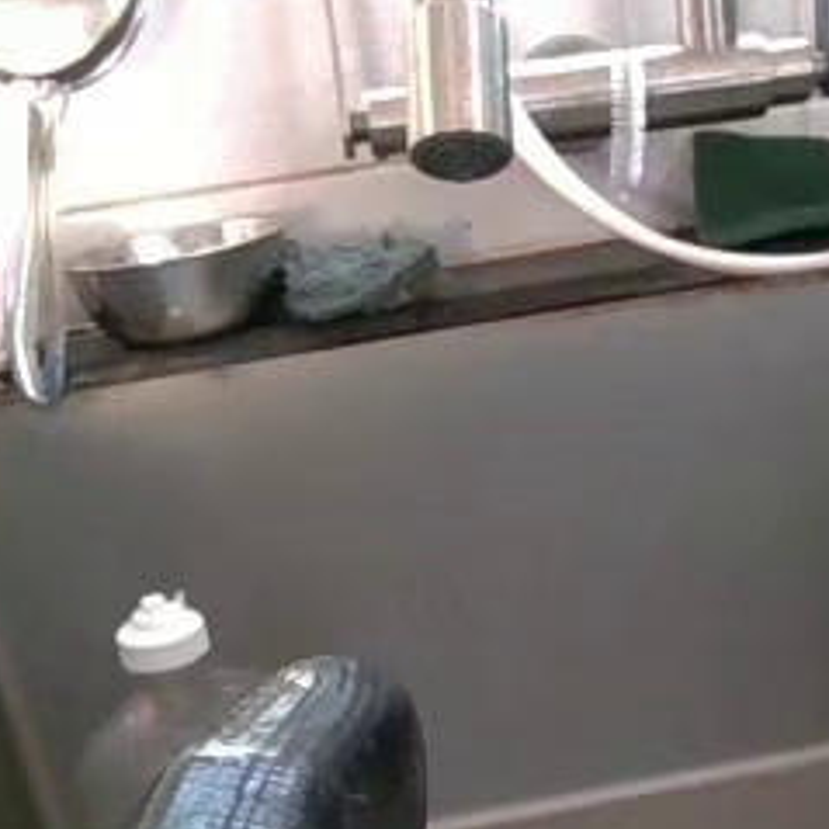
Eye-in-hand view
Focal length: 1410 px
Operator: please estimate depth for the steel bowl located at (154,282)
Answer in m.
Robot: 0.501
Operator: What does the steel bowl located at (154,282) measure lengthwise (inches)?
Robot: 2.8
